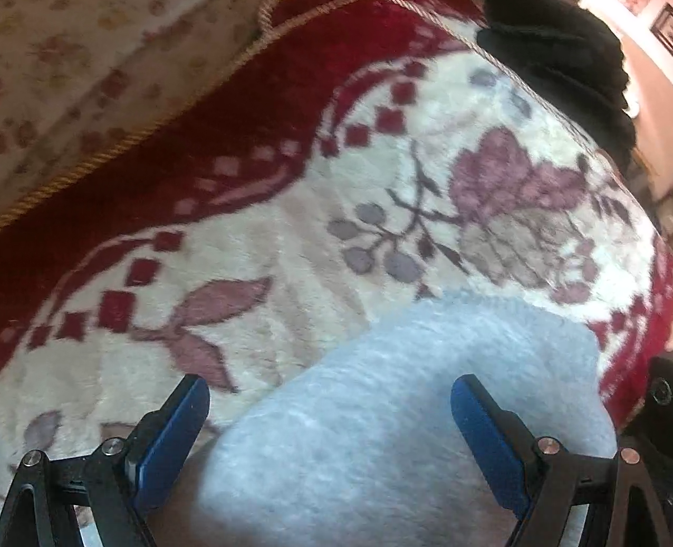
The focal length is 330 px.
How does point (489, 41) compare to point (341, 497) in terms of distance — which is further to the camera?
point (489, 41)

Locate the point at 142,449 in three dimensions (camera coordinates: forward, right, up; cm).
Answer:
(6.4, -5.0, -4.5)

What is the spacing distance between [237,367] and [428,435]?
9.7cm

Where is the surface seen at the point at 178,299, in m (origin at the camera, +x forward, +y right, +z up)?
(0.168, -0.090, -0.014)

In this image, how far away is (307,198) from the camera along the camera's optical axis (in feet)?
0.808

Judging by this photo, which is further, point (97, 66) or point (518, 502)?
point (97, 66)

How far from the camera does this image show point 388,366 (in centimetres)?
11.5

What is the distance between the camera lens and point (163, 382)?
5.45 inches

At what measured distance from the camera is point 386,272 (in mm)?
214

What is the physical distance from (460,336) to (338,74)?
25.2 centimetres

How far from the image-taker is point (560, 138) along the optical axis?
9.36 inches

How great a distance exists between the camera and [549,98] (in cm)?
28.1

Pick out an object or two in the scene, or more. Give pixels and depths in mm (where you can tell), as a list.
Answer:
- black garment [559,54]: 233 mm
- floral cream quilt [42,48]
- pants [385,459]: 92 mm

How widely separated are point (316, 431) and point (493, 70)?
0.340 meters

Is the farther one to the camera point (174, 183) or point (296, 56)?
point (296, 56)

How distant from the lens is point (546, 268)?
0.240 metres

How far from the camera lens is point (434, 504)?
8.9 centimetres

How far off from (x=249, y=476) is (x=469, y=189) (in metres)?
0.258
